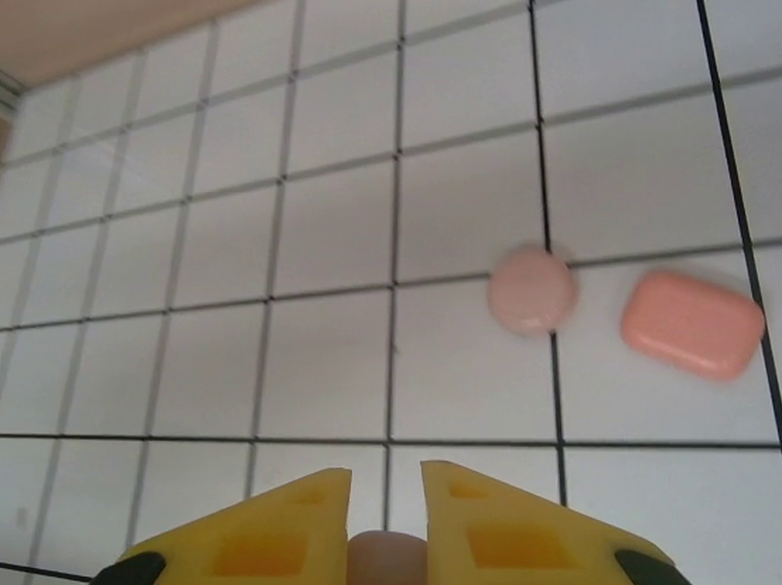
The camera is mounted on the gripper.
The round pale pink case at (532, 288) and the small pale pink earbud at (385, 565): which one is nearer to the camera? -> The small pale pink earbud.
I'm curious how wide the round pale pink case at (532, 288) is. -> 48 millimeters.
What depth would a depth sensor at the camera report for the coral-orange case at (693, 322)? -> 267 millimeters.
